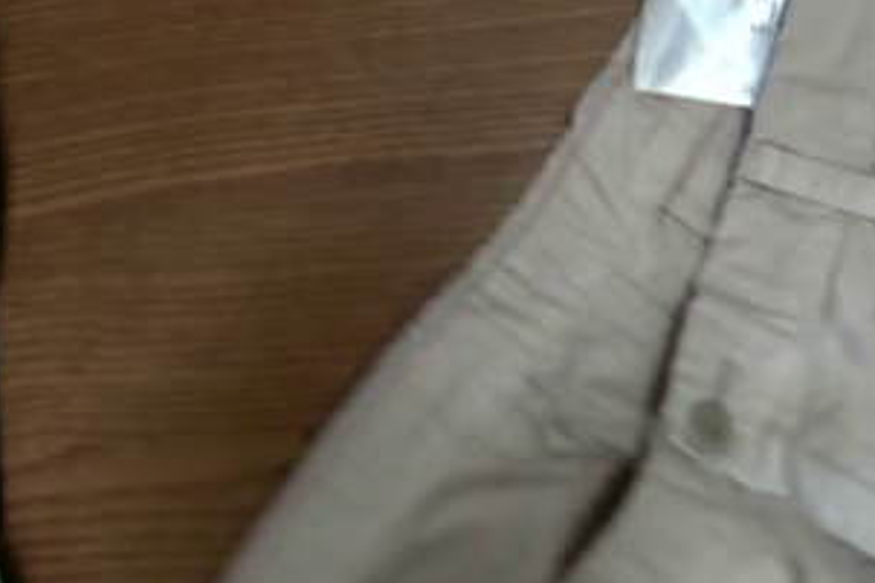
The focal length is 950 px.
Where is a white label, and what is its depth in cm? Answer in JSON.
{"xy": [708, 27], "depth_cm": 30.8}
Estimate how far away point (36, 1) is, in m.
0.322
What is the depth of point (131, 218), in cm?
32.5
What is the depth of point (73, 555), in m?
0.335
